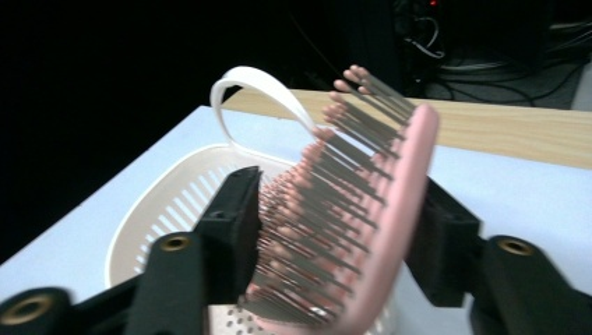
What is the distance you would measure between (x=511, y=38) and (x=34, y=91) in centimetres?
185.1

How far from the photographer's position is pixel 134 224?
19.1 centimetres

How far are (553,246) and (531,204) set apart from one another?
0.034 meters

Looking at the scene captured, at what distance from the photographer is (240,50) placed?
115.8cm

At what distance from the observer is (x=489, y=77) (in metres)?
1.417

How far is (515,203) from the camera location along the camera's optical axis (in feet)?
0.708

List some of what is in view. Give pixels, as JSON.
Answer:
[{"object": "hairbrush", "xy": [362, 210]}]

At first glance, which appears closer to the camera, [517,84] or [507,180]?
[507,180]

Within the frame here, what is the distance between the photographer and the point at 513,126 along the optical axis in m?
0.293

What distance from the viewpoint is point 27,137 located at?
2.590ft

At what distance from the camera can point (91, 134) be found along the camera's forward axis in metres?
0.886

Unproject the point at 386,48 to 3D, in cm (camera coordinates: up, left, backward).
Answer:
(47.7, -36.3, -121.1)

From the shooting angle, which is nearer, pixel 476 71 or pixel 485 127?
pixel 485 127

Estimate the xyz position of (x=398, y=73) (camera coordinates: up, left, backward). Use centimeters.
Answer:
(39.2, -43.0, -126.3)

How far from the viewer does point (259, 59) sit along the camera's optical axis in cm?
122.2

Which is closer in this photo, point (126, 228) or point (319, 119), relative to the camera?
point (126, 228)

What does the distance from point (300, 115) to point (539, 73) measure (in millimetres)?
1661

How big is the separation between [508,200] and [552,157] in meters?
0.079
